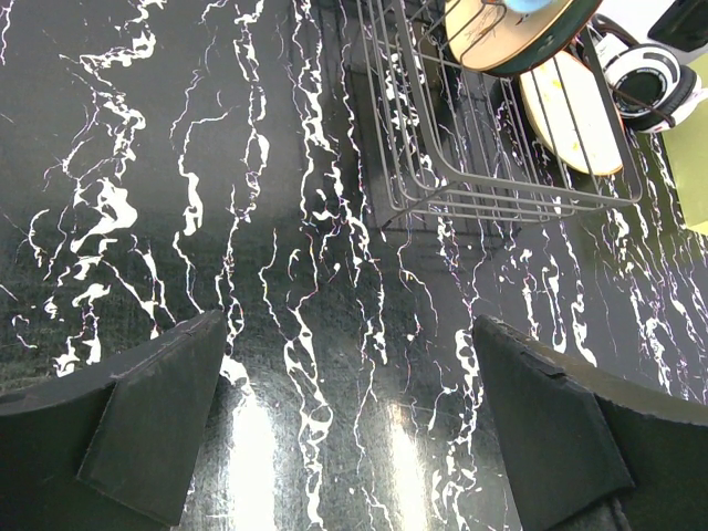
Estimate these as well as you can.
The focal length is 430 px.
what depth is the point at (x=134, y=149) at

32.6 centimeters

quick q: the point at (x=519, y=170) farther from cam than the point at (x=479, y=461)? (Y/N)

Y

how far is it the point at (x=301, y=507) to the point at (x=635, y=147)

70.5 centimeters

